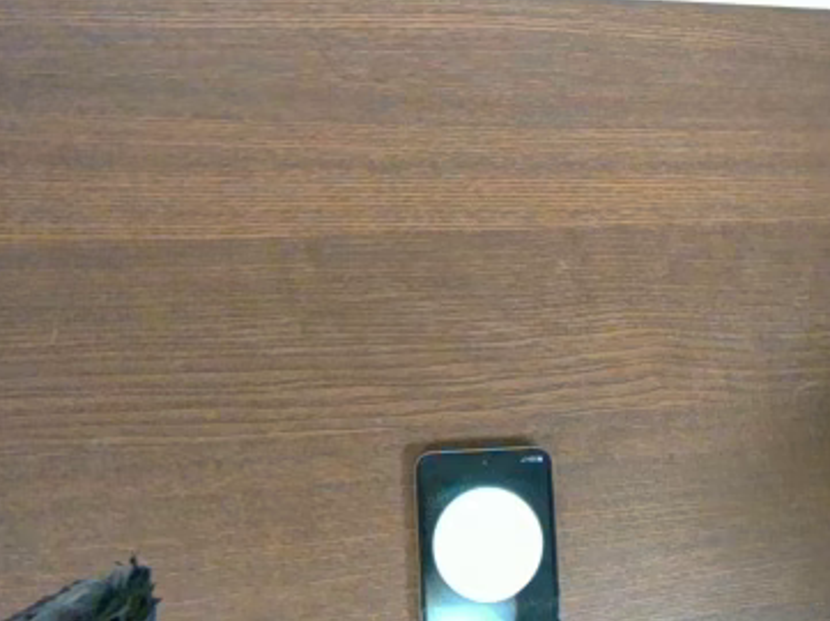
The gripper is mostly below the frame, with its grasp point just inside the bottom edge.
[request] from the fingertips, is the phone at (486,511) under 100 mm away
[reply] no
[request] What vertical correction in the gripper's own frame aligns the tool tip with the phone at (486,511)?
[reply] down 168 mm
